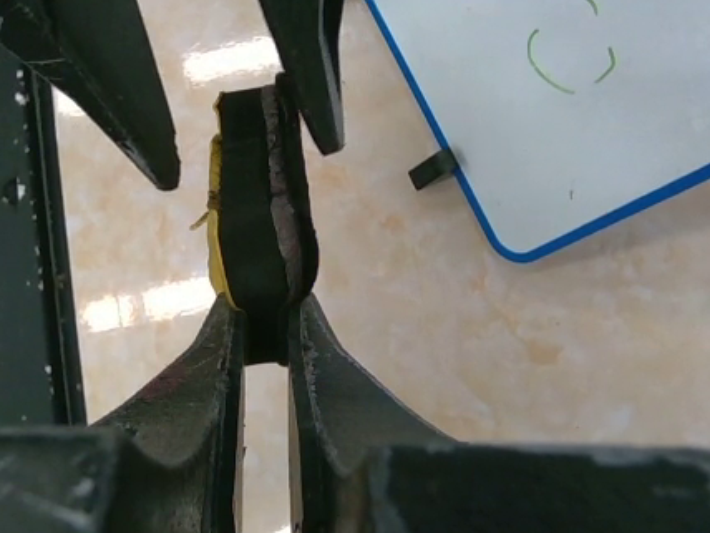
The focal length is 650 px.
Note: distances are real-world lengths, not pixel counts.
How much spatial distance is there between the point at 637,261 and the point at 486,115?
4.93 inches

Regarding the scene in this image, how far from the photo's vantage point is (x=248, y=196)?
0.138 m

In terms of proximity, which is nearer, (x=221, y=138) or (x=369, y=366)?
(x=221, y=138)

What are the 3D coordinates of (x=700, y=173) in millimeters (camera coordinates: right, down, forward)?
(145, -40, 286)

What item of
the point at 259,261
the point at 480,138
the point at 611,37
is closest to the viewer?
the point at 259,261

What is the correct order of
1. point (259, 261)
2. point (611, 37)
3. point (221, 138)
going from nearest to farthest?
point (259, 261), point (221, 138), point (611, 37)

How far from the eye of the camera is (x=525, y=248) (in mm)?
359

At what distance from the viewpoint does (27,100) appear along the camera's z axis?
41.8cm

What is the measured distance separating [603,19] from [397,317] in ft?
0.631

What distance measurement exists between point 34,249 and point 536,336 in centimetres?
31.7

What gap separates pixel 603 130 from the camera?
1.019 ft

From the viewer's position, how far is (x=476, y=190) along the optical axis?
37.1 centimetres

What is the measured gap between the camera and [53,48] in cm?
13.0

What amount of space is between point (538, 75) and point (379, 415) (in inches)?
11.07

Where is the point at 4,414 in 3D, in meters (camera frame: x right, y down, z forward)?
(-0.220, 0.093, 0.394)

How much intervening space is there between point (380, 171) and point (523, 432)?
17.2 centimetres

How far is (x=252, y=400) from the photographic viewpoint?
39.3cm

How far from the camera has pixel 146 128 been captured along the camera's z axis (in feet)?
0.529

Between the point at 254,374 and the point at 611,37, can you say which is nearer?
the point at 611,37

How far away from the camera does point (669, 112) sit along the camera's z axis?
0.946ft

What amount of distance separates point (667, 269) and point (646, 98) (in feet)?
0.431

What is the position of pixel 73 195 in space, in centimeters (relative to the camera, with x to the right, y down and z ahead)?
(-18.6, -4.7, 41.1)

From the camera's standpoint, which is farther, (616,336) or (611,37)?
(616,336)
